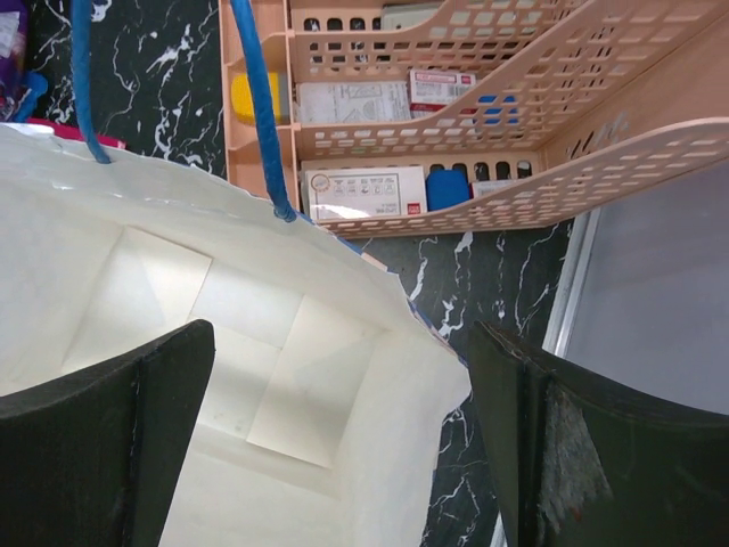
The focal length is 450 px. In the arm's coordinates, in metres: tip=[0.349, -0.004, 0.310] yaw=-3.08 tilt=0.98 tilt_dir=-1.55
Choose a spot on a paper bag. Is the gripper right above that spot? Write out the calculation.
Paper bag: at (333, 390)
Going straight down, the gripper lands at: (328, 323)
Offset right in the image ≈ 0.006 m
Offset up in the image ≈ -0.064 m
Image right, in the arm's axes = (cos(yaw), sin(yaw)) = (cos(-3.08), sin(-3.08)) = (-0.998, -0.062)
Image up, in the arm's axes = (-sin(yaw), cos(yaw)) = (0.062, -0.998)
Move = offset right * image right + offset up * image up = 0.006 * (-0.998, -0.062) + (-0.064) * (0.062, -0.998) = (-0.010, 0.064) m
Target = tip + move = (0.349, -0.004) + (-0.010, 0.064) = (0.339, 0.060) m
Distance to move = sqrt((-0.010)^2 + 0.064^2) = 0.065 m
Lined up (within 0.02 m)? 0.065 >= 0.02, so no
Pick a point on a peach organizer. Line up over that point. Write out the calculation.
Peach organizer: at (604, 94)
Going straight down, the gripper lands at: (328, 323)
Offset right in the image ≈ 0.210 m
Offset up in the image ≈ 0.179 m
Image right, in the arm's axes = (cos(yaw), sin(yaw)) = (cos(-3.08), sin(-3.08)) = (-0.998, -0.062)
Image up, in the arm's axes = (-sin(yaw), cos(yaw)) = (0.062, -0.998)
Move = offset right * image right + offset up * image up = 0.210 * (-0.998, -0.062) + 0.179 * (0.062, -0.998) = (-0.198, -0.192) m
Target = tip + move = (0.349, -0.004) + (-0.198, -0.192) = (0.151, -0.196) m
Distance to move = sqrt((-0.198)^2 + (-0.192)^2) = 0.276 m
Lined up before the move (within 0.02 m)? 0.276 >= 0.02, so no
